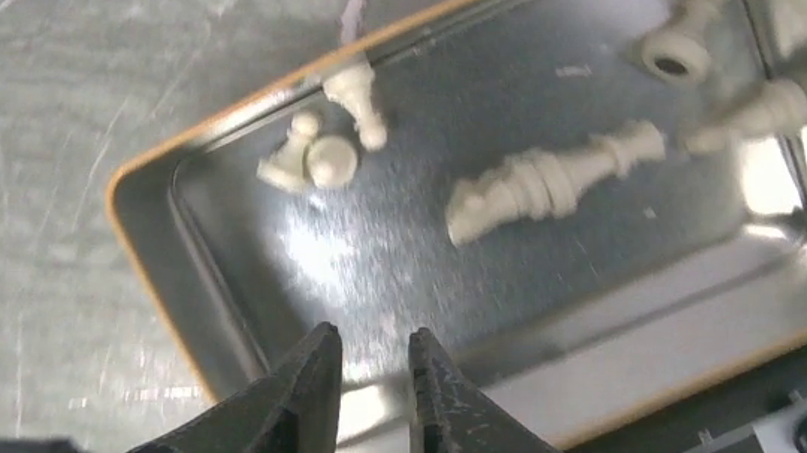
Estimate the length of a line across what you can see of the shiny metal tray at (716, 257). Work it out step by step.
Physical size ≈ 15.0 cm
Edge pixels: (444, 4), (626, 419)
Size in the image = √((626 − 444)² + (419 − 4)²) = 453 px
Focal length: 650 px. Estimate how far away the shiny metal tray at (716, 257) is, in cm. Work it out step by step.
Depth = focal length × physical size / size in the image = 650 × 15.0 / 453 = 21.5 cm
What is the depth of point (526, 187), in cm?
19.8
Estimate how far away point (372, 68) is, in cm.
20.2
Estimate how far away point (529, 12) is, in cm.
19.8
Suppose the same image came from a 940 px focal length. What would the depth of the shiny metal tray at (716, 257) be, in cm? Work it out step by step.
Depth = focal length × physical size / size in the image = 940 × 15.0 / 453 = 31.1 cm
